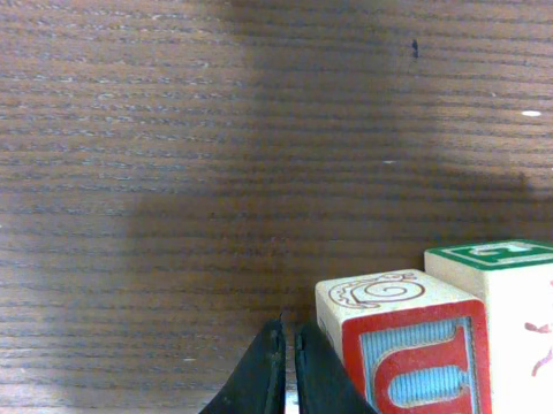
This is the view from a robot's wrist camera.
Give me the depth of the spot at (324, 173). Measure in inches.
=> 3.9
Give me the depth of the green-topped cream block @ (502, 258). Measure in inches.
=> 3.2
Give me the depth of the spot at (292, 309). Measure in inches.
=> 3.9
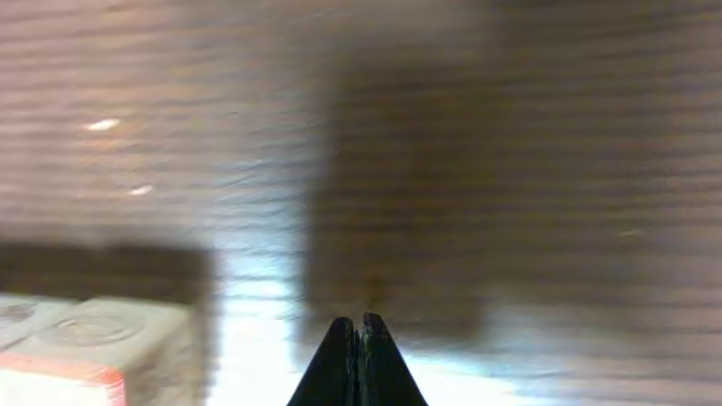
Give me the depth of the spot at (391, 162). Measure in inches.
=> 3.9
Give me the depth of the spot at (479, 281). Measure in inches.
=> 3.9
Give me the depth of the spot at (443, 195). Measure in inches.
=> 3.8
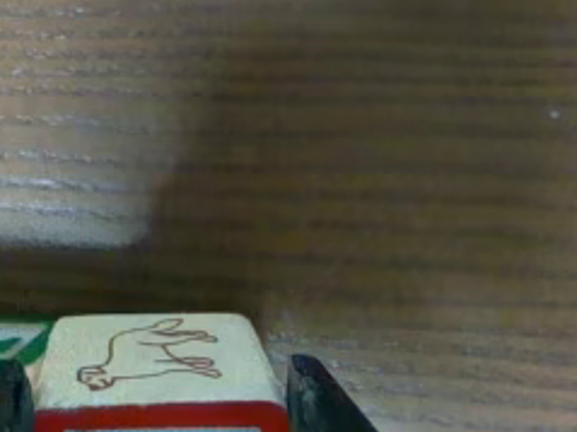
Give me the depth of the spot at (561, 223). Measure in inches.
=> 5.4
Give me the depth of the spot at (551, 203). Measure in inches.
=> 5.4
Give me the depth of the spot at (259, 384). Measure in inches.
=> 3.5
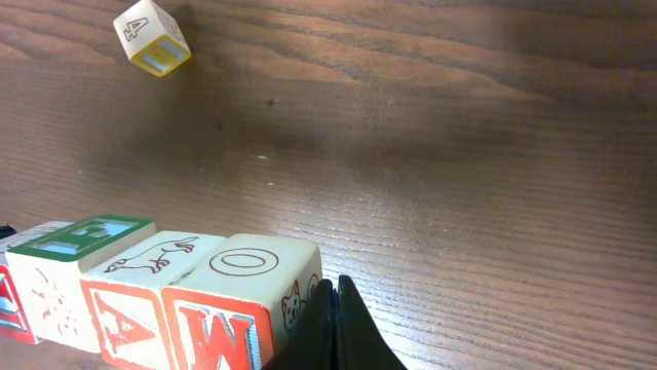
Give me the depth of the block @ (154, 269). Measure in inches.
=> 3.4
Give me the depth of the spot at (92, 152). Measure in inches.
=> 9.5
Give me the depth of the spot at (414, 196). Measure in inches.
=> 7.4
